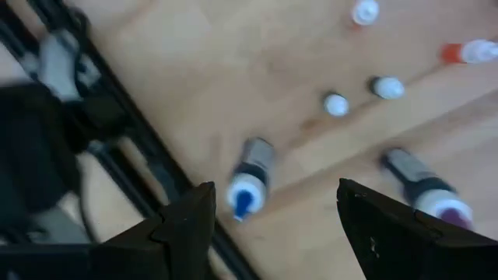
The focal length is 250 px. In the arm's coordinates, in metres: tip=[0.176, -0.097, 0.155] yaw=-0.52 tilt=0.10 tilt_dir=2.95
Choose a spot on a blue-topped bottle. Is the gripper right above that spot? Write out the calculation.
Blue-topped bottle: pixel (249, 178)
Spot straight below the gripper: (277, 100)
Error right in the image: about -0.021 m
Error up in the image: about -0.049 m
Image right, in the arm's axes = (cos(yaw), sin(yaw)) = (cos(-0.52), sin(-0.52)) = (0.868, -0.497)
Image up, in the arm's axes = (-sin(yaw), cos(yaw)) = (0.497, 0.868)
Move = error right * image right + error up * image up = -0.021 * (0.868, -0.497) + (-0.049) * (0.497, 0.868) = (-0.043, -0.032) m
Target = tip + move = (0.176, -0.097) + (-0.043, -0.032) = (0.133, -0.129) m
Distance to move = sqrt((-0.043)^2 + (-0.032)^2) = 0.054 m
Lined up (within 0.02 m)? 0.054 >= 0.02, so no
